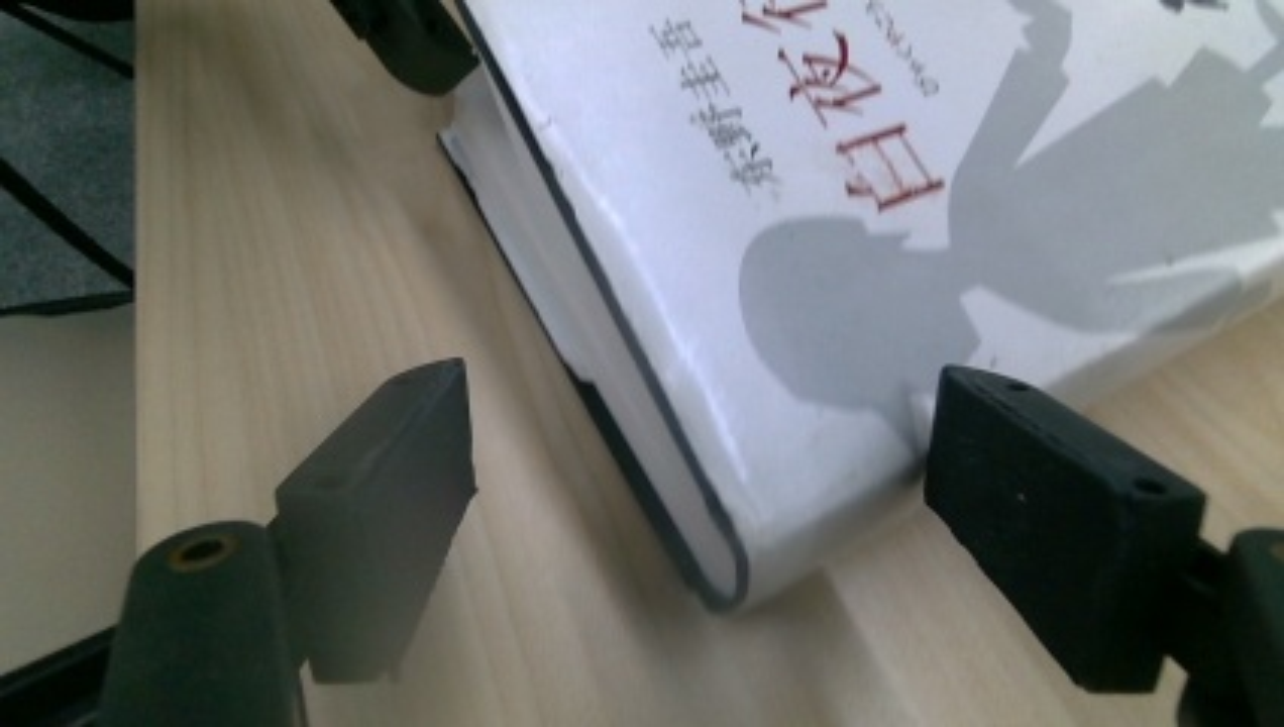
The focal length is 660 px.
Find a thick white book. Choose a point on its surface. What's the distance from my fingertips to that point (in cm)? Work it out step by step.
Where the fingertips would meet: pixel (693, 401), depth ≈ 11.2 cm
Thick white book: pixel (828, 195), depth ≈ 9.8 cm
Ahead = object depth - fingertip depth = 9.8 - 11.2 = -1.4 cm
Right of the fingertips ≈ 1.9 cm
Down from the fingertips ≈ -3.2 cm
Distance = sqrt(ahead^2 + right^2 + down^2) = sqrt((-1.4)^2 + 1.9^2 + (-3.2)^2) = 4.0 cm
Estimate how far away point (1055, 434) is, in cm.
7.1
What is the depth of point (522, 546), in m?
0.129
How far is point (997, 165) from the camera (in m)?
0.110
